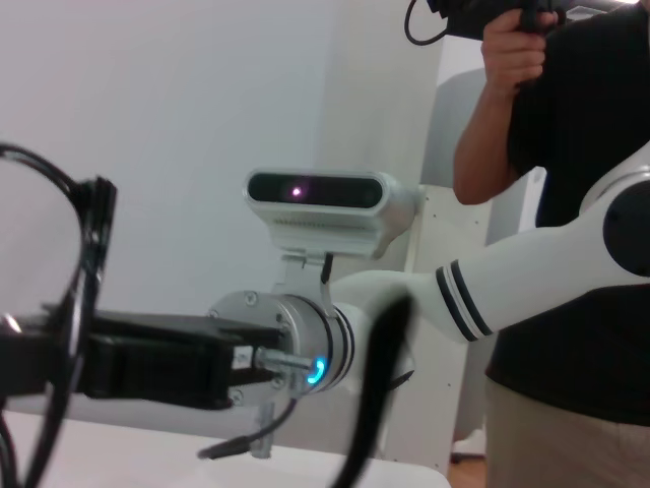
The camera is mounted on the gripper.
- Does point (420, 239) lie farther from the camera than point (218, 53)? (Y/N)
- Y
- Point (449, 248) and point (577, 29): distance?
- 34.0 inches
- Please compare point (188, 123) and point (449, 248) and say which is nearer to the camera.
- Point (188, 123)
- How far back from the lens is point (183, 184)?
- 28.0 inches
- How far away from the viewer does point (577, 29) sit?
- 29.4 inches
- How far from the camera would you say point (302, 461) is?
- 27.4 inches
- how far between point (218, 53) and point (183, 184)
- 6.0 inches
